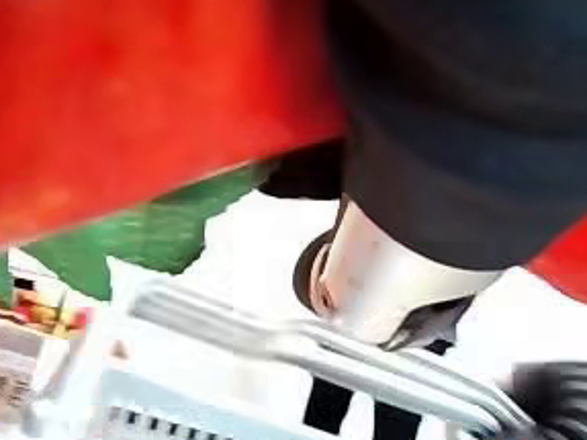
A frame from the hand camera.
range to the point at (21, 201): 7.5cm
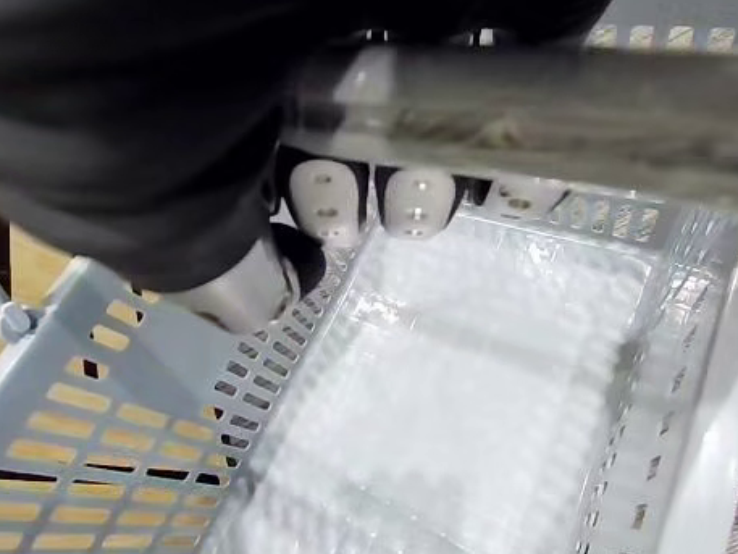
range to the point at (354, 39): 6.7cm
